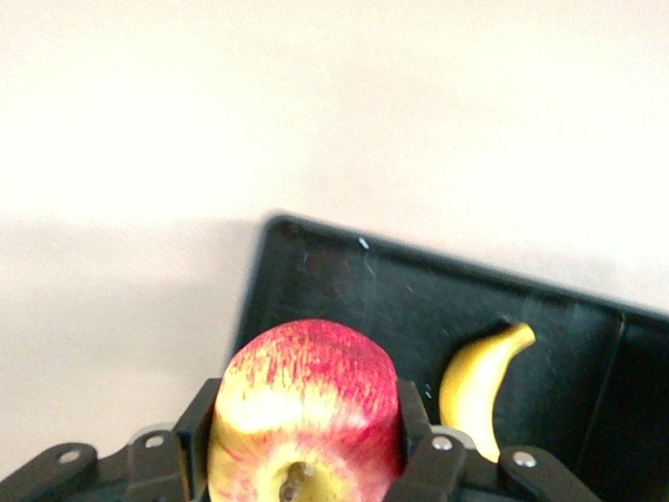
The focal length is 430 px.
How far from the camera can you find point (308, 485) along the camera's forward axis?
0.13m

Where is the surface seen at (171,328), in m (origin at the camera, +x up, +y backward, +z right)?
(-0.066, -0.367, -0.139)

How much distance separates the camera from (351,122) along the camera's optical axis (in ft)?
1.16

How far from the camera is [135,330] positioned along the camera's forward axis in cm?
36.7

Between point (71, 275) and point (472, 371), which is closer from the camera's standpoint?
point (472, 371)

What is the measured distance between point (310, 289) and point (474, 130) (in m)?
0.19

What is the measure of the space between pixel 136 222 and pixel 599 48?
407mm

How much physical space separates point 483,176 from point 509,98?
66 mm

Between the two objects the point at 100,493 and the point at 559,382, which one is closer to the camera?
the point at 100,493

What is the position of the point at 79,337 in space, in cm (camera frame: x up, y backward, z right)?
(-7.4, -36.8, -21.8)

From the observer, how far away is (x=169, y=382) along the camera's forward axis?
37.1cm

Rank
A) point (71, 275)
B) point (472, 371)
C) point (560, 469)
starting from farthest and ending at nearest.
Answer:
point (71, 275), point (472, 371), point (560, 469)

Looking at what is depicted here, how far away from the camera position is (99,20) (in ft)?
1.13

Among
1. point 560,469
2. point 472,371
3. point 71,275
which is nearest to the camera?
point 560,469

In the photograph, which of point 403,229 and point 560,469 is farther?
point 403,229

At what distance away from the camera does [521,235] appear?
1.184ft

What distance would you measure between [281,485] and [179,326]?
266 mm

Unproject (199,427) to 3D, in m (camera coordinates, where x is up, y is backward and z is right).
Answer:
(-0.053, -0.129, -0.040)

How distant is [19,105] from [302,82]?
9.10 inches

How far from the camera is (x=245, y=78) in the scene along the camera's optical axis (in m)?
0.35

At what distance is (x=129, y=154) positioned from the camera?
1.161ft

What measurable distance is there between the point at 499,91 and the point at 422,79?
6.4 cm

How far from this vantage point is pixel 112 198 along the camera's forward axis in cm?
35.7
